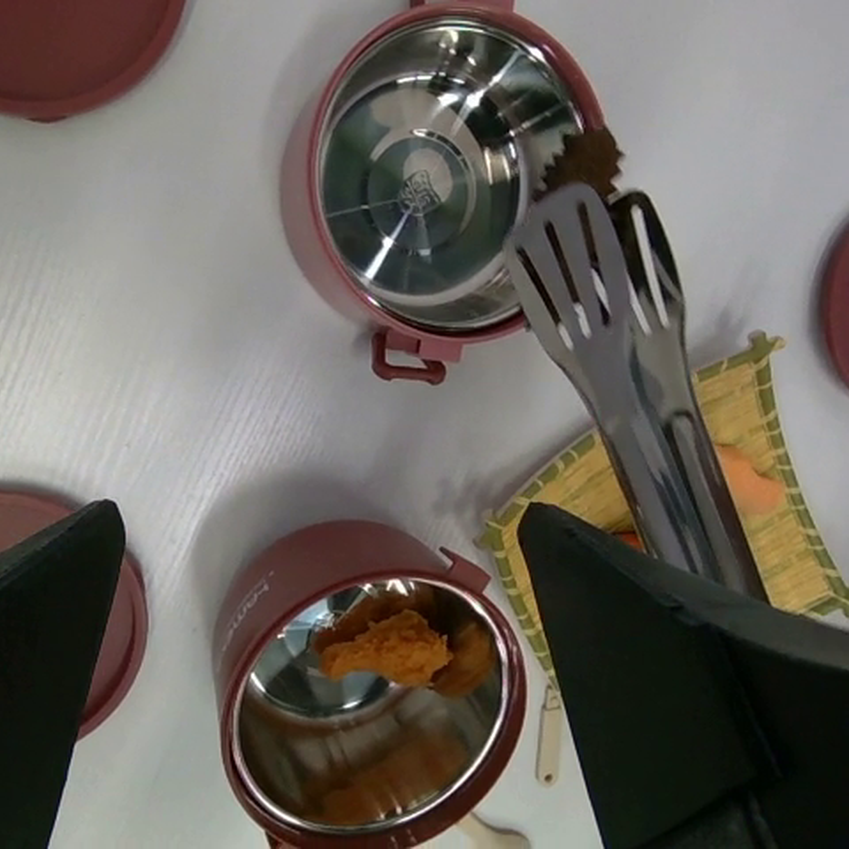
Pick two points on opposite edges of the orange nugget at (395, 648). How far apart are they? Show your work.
Actual span ≈ 6.6 cm
Endpoints: (326, 648), (446, 648)
Span in pixels = 446 - 326 = 120 px
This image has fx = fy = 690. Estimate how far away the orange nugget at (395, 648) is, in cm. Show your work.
Distance = focal length × actual span / span in pixels = 690 × 6.6 / 120 = 38.0 cm
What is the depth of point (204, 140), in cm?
33.2
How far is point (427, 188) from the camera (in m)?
0.36
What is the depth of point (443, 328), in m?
0.33
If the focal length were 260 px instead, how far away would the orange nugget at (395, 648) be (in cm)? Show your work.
Distance = focal length × actual span / span in pixels = 260 × 6.6 / 120 = 14.3 cm
